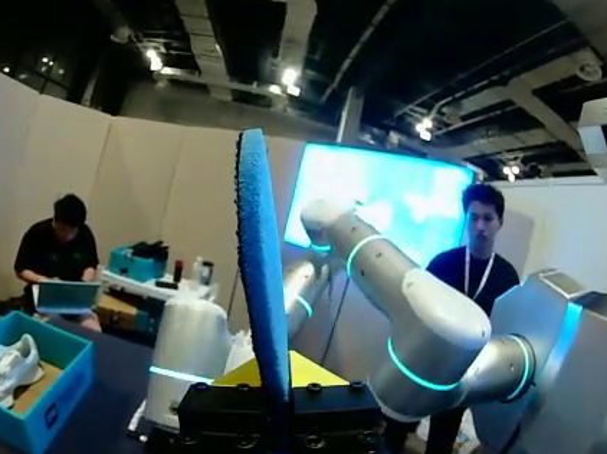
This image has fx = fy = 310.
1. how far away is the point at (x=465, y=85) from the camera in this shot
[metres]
4.34 m.
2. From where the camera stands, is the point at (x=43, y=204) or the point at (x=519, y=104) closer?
The point at (x=43, y=204).
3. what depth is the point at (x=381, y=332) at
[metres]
2.21 m.
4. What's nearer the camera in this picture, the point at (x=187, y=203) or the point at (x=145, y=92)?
The point at (x=187, y=203).
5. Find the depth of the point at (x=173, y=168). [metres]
2.29 m.
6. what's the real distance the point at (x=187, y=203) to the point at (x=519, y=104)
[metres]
5.55 m.
